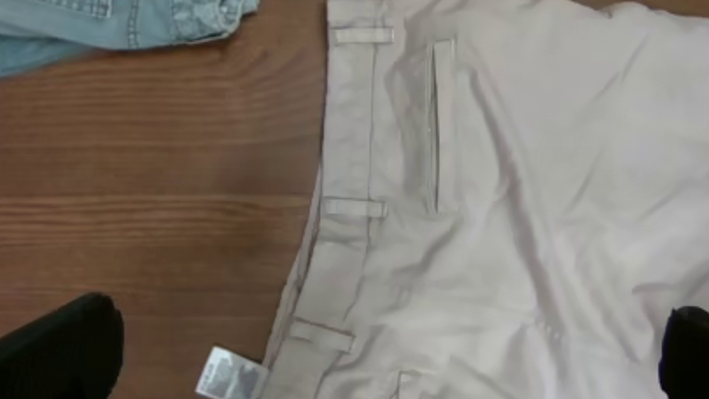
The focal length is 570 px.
To slide the tag seen at [231, 378] to the horizontal centre of the photo, which way should it move, right or left?
right
What sign is the cloth seen at [601, 167]'s horizontal offset from centre if rightward counts as positive, positive or negative?
positive
